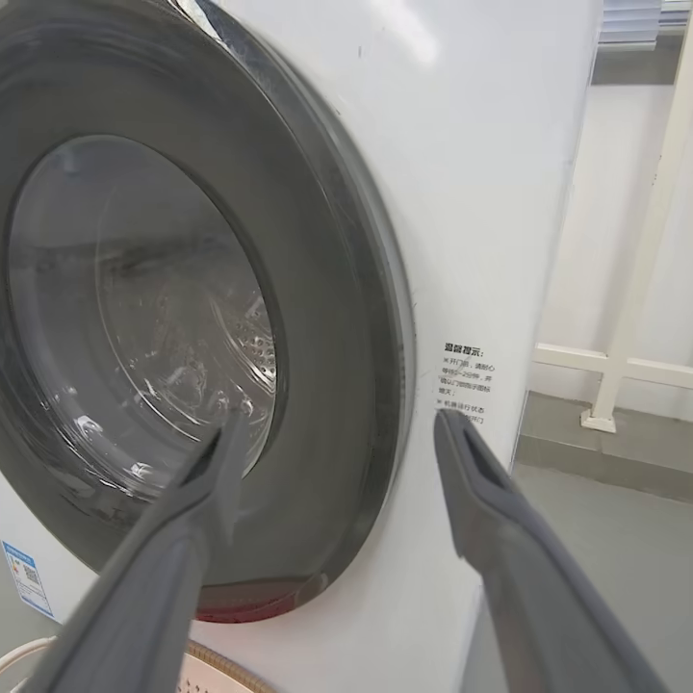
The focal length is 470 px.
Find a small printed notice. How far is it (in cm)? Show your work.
Location: (465, 378)
Edges: (438, 377), (491, 388)
Size in the image = √((491 - 438)² + (388 - 377)²) = 54 px
Actual size ≈ 3.1 cm
Depth = focal length × actual size / size in the image = 470 × 3.1 / 54 = 27.0 cm
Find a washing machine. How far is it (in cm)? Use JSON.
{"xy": [238, 186], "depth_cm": 27.3}
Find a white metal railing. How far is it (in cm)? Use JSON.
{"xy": [615, 364], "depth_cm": 108.1}
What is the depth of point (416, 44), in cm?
23.6
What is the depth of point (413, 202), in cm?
26.1
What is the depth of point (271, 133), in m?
0.243
